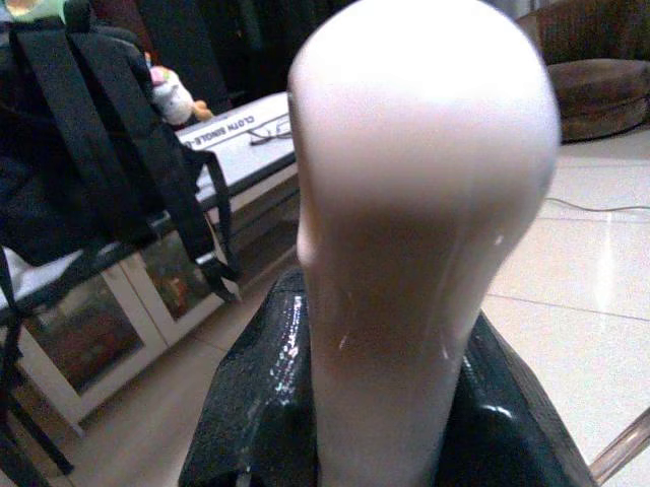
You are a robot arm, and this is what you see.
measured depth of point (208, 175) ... 68.7 cm
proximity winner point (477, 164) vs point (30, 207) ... Point (477, 164)
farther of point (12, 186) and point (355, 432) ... Point (12, 186)
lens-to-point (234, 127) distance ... 107.1 cm
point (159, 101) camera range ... 64.9 cm
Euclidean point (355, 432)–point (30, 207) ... 59.9 cm
